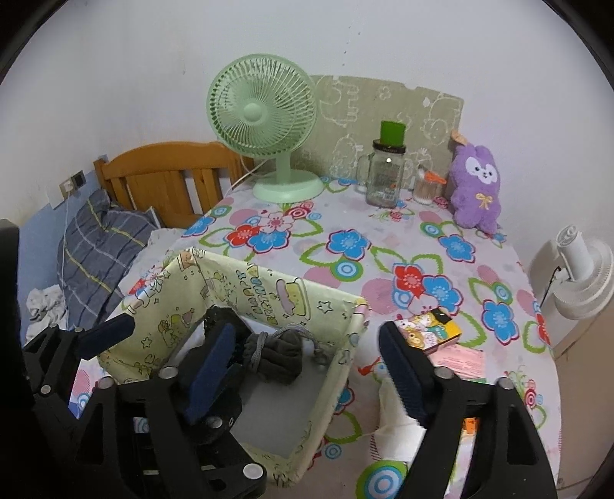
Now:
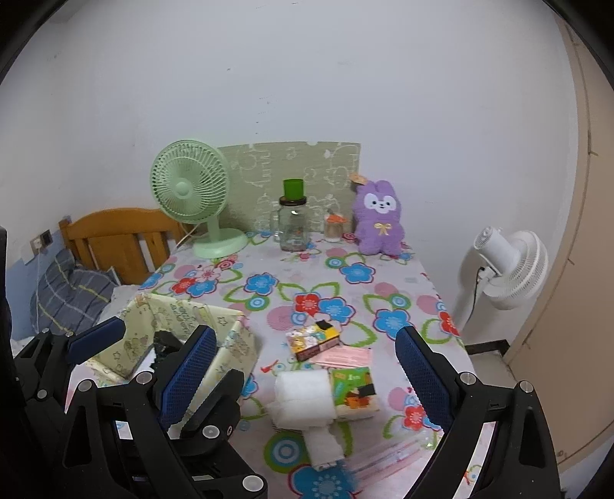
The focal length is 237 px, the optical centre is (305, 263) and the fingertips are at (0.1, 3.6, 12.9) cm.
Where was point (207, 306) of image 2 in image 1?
[302, 282]
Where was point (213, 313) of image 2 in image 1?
[312, 293]
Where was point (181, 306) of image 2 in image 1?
[255, 276]
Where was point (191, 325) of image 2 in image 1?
[265, 303]
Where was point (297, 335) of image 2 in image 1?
[409, 326]
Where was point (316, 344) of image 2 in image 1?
[436, 344]
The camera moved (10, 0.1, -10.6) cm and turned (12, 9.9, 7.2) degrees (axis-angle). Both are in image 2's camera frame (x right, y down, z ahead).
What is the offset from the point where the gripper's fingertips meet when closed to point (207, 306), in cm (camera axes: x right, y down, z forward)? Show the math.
In image 1: (302, 282)
Lens distortion: too large to triangulate
Depth ≈ 29.5 cm
Right of the camera ≈ -13.1 cm
Down from the camera ≈ 5.9 cm
From the fingertips = (right, down, depth) − fingertips = (-13.1, 5.9, 29.5) − (0.1, 3.6, 12.9) = (-13.2, 2.3, 16.6) cm
Between the fingers? no
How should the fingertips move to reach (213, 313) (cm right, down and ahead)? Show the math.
In image 1: (312, 293)
Lens distortion: too large to triangulate
Depth ≈ 29.3 cm
Right of the camera ≈ -12.1 cm
Down from the camera ≈ 6.6 cm
From the fingertips = (right, down, depth) − fingertips = (-12.1, 6.6, 29.3) − (0.1, 3.6, 12.9) = (-12.2, 3.0, 16.4) cm
Between the fingers? no
